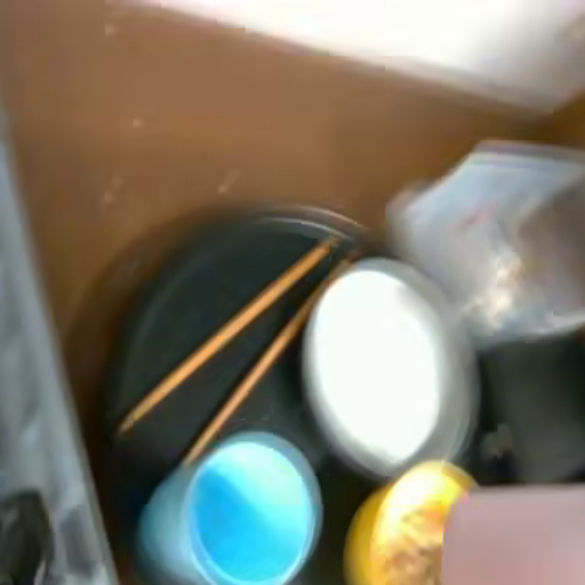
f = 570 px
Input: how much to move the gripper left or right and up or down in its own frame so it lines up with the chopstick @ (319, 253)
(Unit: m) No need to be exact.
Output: Left by 0.01 m and down by 0.10 m.
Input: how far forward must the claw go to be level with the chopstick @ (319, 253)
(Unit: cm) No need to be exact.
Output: 41 cm.
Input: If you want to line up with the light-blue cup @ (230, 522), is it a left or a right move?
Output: Left.
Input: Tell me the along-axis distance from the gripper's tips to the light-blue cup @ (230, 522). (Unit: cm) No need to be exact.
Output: 18 cm.
